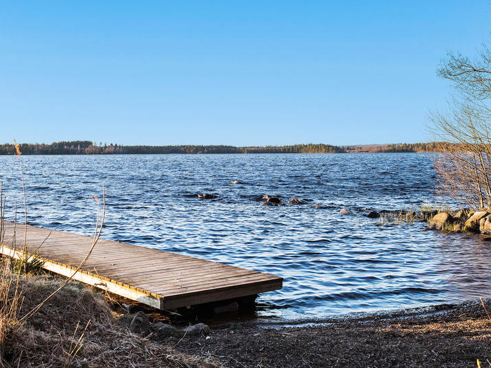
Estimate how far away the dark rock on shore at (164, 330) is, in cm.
655.9
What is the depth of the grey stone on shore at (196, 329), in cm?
645.7
